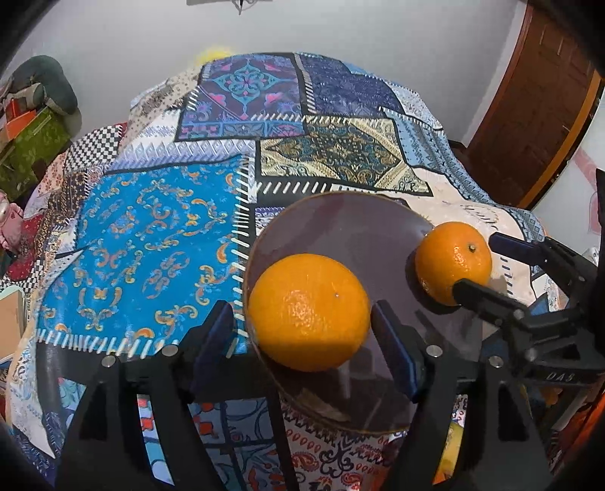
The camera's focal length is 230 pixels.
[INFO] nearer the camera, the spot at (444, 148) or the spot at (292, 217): the spot at (292, 217)
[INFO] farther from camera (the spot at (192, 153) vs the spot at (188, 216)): the spot at (192, 153)
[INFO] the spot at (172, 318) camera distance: 13.1 cm
